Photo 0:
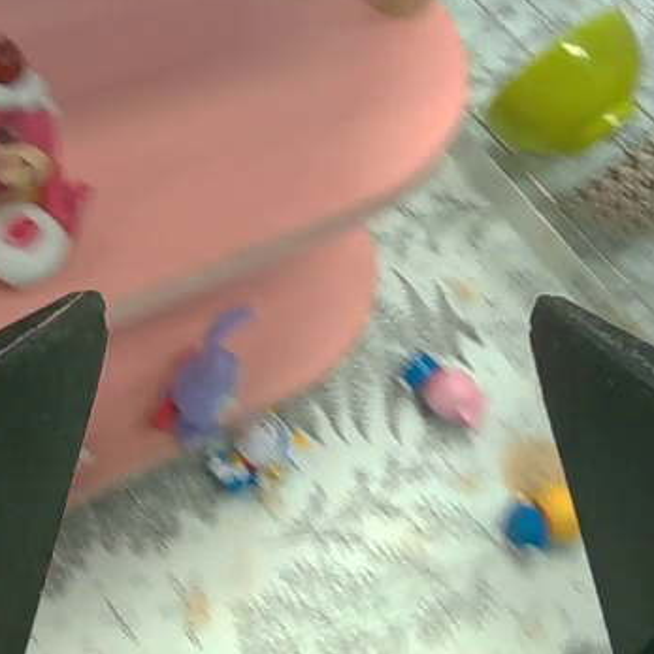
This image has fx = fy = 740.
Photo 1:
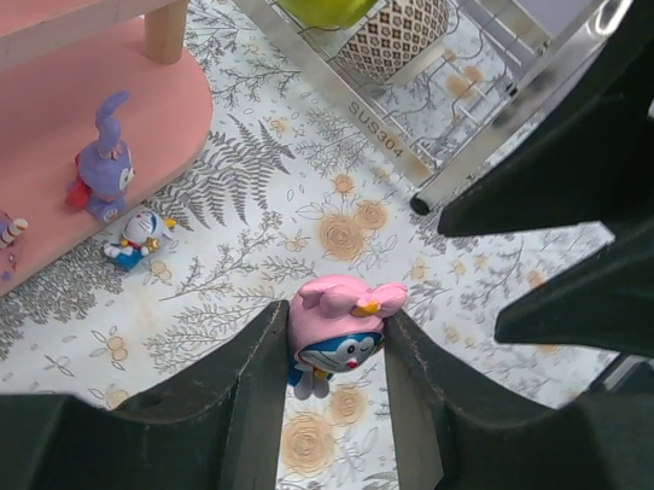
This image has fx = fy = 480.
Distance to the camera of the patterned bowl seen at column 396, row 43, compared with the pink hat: farther.
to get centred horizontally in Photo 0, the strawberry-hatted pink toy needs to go left.
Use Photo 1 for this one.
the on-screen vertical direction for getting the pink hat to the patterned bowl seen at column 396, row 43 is up
